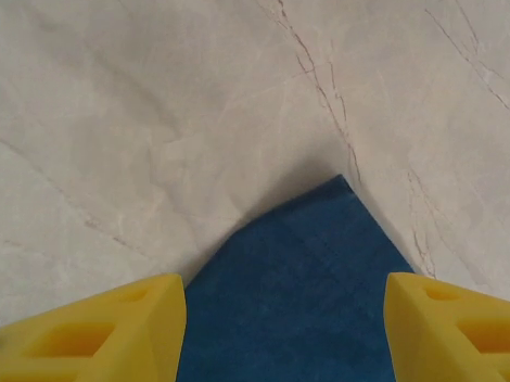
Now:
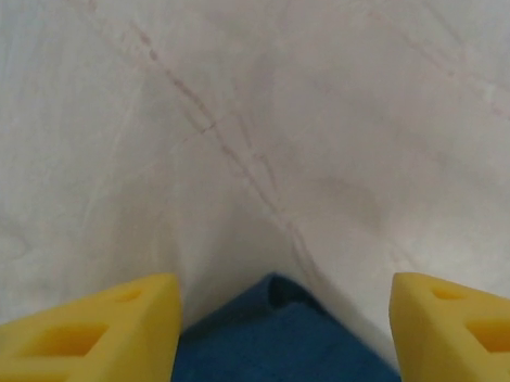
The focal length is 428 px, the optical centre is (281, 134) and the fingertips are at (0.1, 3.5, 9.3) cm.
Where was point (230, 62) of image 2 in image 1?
[332, 27]
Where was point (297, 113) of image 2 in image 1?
[368, 70]
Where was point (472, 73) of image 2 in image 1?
[480, 61]
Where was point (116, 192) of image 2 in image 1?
[242, 105]
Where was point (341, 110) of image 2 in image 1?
[395, 73]
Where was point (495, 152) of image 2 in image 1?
[483, 117]
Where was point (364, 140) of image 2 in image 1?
[405, 96]
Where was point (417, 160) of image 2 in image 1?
[435, 115]
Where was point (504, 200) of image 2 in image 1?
[482, 150]
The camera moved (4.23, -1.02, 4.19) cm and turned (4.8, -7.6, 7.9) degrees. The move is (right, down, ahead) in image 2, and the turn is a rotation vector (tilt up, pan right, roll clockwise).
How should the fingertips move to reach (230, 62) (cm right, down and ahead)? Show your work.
In image 1: (332, 27)
Lens distortion: small
Corrected for the turn = (332, 27) rotated by (-4.8, 7.6, -7.9) degrees = (376, 52)
Disparity in x = 376 − 230 = 146 px
Pixels from centre = 376 − 281 = 95 px
Depth = (focal length × move right − pixels from centre × move ahead) / disparity = (428 × 4.23 − 95 × 4.19) / 146 = (1810.44 − 398.05) / 146 = 1412.39 / 146 = 9.7 cm
Right of the camera = (x − centre x) × depth / focal length = (230 − 281) × 9.7 / 428 = -1.2 cm
Down from the camera = (y − centre y) × depth / focal length = (62 − 134) × 9.7 / 428 = -1.6 cm
Offset = (right, down, depth) − fingertips = (-1.2, -1.6, 9.7) − (0.1, 3.5, 9.3) = (-1.3, -5.1, 0.4) cm
Is that point where the fingertips would close? no
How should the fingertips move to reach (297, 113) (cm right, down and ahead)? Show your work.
In image 1: (368, 70)
Lens distortion: small
Corrected for the turn = (368, 70) rotated by (-4.8, 7.6, -7.9) degrees = (420, 89)
Disparity in x = 420 − 297 = 123 px
Pixels from centre = 420 − 281 = 139 px
Depth = (focal length × move right − pixels from centre × move ahead) / disparity = (428 × 4.23 − 139 × 4.19) / 123 = (1810.44 − 582.41) / 123 = 1228.03 / 123 = 10.0 cm
Right of the camera = (x − centre x) × depth / focal length = (297 − 281) × 10.0 / 428 = 0.4 cm
Down from the camera = (y − centre y) × depth / focal length = (113 − 134) × 10.0 / 428 = -0.5 cm
Offset = (right, down, depth) − fingertips = (0.4, -0.5, 10.0) − (0.1, 3.5, 9.3) = (0.3, -4.0, 0.7) cm
Is that point where the fingertips would close? no
